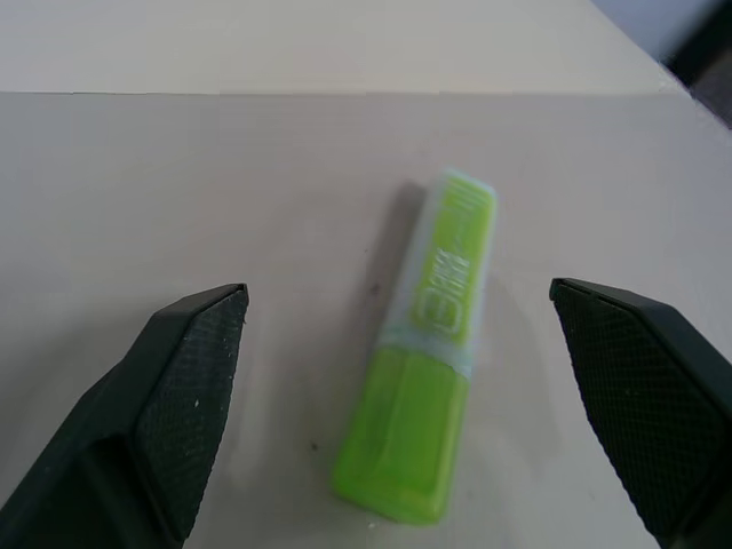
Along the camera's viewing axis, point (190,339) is 2.8in out.
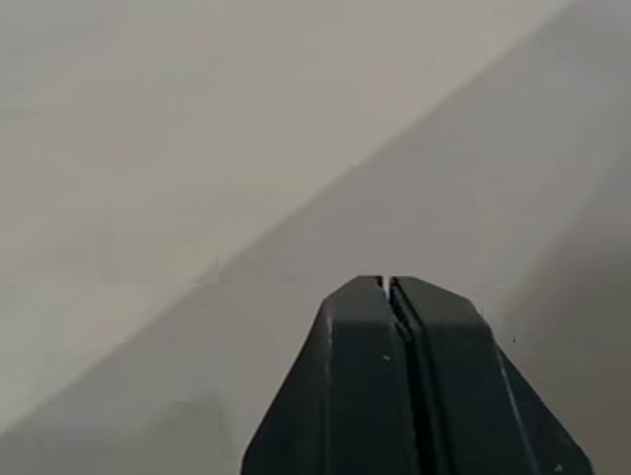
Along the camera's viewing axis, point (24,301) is 8.7in out.
